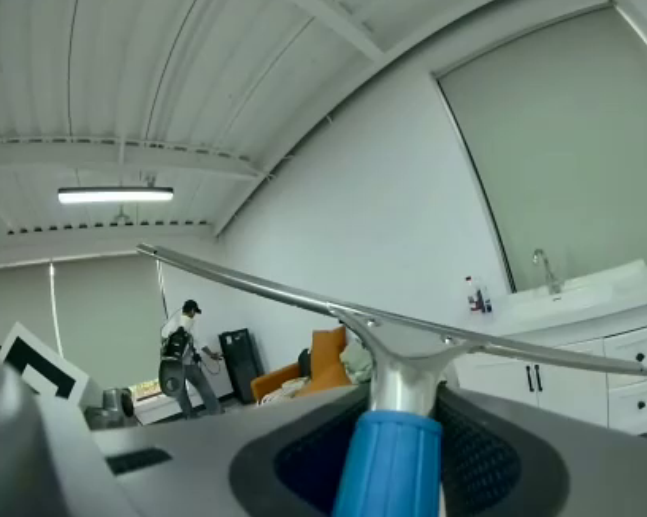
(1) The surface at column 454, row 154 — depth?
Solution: 1.33 metres
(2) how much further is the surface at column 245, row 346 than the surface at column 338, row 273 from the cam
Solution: 1.30 metres
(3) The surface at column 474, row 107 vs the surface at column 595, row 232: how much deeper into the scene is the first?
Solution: 0.53 metres
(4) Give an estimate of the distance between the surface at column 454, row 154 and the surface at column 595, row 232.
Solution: 1.03 metres
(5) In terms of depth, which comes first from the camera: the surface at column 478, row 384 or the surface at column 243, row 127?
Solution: the surface at column 478, row 384
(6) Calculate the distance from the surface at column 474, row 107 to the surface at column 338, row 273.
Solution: 1.77 metres
